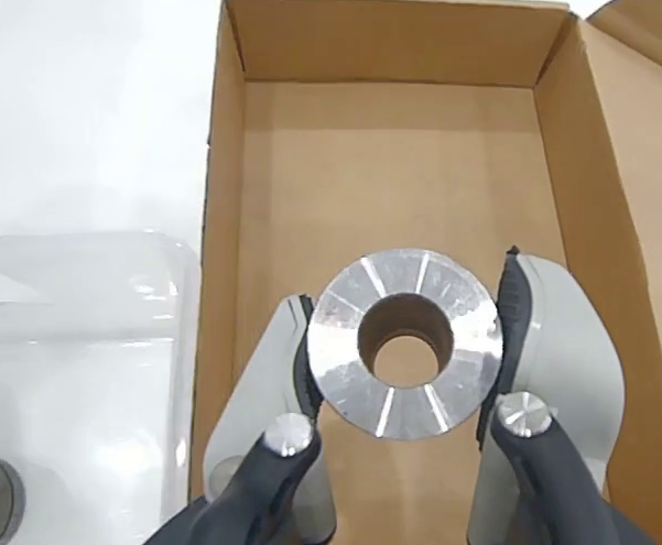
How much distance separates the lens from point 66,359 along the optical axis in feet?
1.000

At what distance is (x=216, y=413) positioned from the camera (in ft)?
0.834

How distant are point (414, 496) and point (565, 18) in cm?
30.1

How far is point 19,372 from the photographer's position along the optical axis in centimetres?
30.3

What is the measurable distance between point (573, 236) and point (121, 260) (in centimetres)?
24.7

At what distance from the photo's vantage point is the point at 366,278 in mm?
116

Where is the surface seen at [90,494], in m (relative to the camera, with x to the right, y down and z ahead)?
(-0.120, 0.111, 0.278)

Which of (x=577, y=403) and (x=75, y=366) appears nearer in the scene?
(x=577, y=403)

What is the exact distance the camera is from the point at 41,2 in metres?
0.410

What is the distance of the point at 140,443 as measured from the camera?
0.287 m

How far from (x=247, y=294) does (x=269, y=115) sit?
125 millimetres

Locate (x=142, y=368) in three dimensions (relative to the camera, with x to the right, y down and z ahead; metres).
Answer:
(-0.101, 0.052, 0.302)

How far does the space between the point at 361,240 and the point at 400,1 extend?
0.470 feet

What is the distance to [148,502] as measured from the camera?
275mm

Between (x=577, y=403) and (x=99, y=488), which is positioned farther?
(x=99, y=488)

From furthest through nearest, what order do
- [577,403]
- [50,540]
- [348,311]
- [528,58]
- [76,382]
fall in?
1. [528,58]
2. [76,382]
3. [50,540]
4. [348,311]
5. [577,403]

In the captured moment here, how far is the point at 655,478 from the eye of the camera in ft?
0.732
